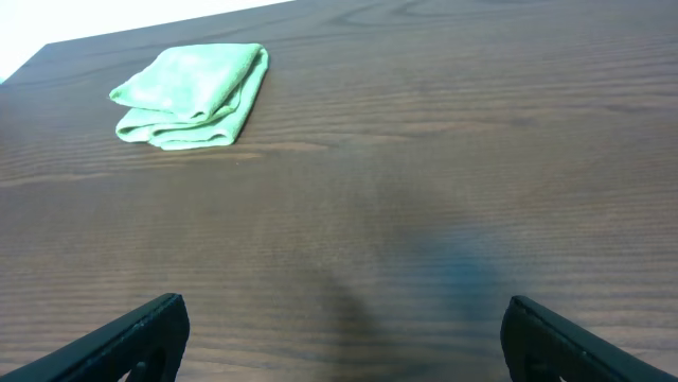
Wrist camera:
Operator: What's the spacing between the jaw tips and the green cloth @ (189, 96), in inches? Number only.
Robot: 13.0
